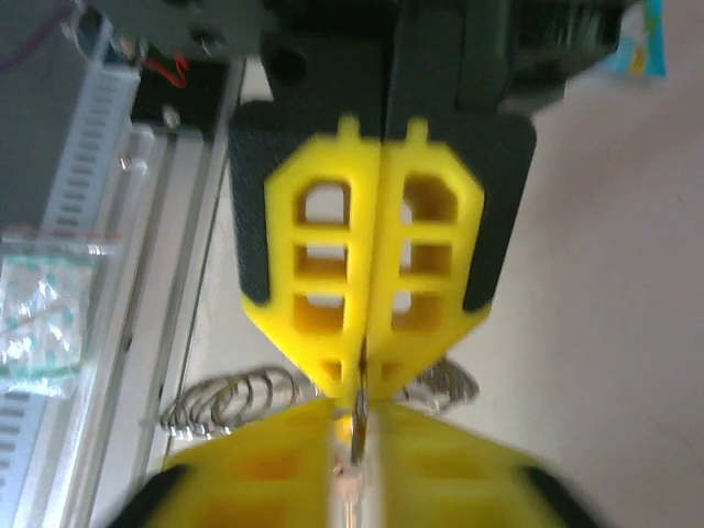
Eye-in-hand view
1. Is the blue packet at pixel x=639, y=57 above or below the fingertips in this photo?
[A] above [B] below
[A] above
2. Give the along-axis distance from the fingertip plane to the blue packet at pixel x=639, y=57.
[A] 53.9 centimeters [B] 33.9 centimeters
[B] 33.9 centimeters
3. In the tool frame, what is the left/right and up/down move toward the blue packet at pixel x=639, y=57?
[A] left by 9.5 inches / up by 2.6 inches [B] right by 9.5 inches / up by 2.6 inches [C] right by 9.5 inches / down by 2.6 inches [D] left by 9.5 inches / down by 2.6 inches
[B] right by 9.5 inches / up by 2.6 inches
